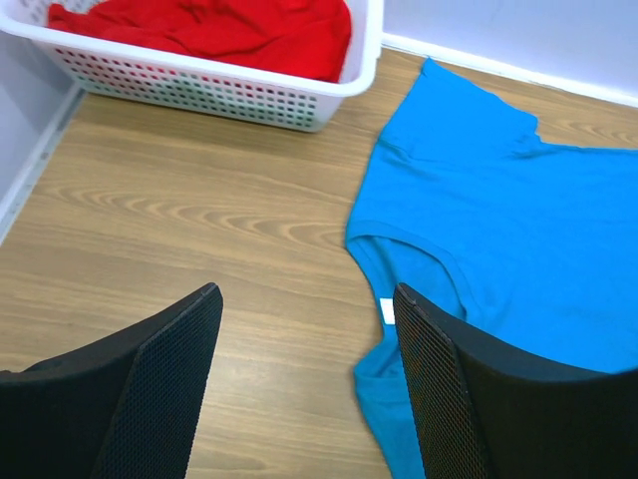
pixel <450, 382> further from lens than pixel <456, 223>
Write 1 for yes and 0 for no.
0
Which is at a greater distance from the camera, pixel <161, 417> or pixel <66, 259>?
Pixel <66, 259>.
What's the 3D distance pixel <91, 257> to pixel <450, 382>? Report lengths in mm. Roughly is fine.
366 mm.
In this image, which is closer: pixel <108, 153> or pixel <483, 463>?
Pixel <483, 463>.
